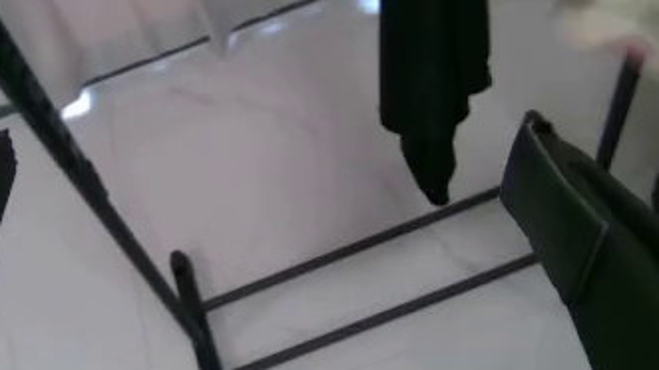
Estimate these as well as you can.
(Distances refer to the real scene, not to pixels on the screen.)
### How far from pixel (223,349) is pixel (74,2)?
Roughly 0.863 metres.

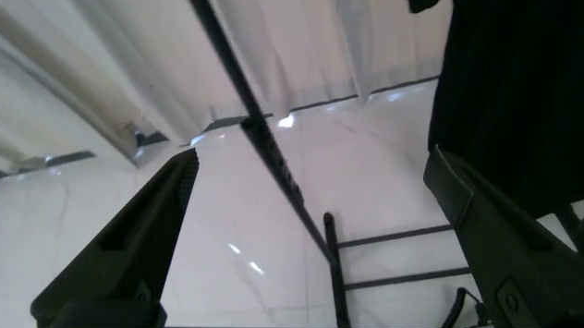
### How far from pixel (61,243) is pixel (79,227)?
Roughly 0.110 metres.

